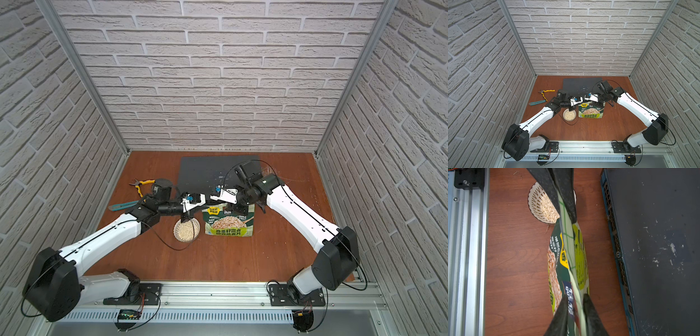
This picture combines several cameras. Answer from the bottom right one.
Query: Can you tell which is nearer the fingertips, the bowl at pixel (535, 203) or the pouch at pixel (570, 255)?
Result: the pouch
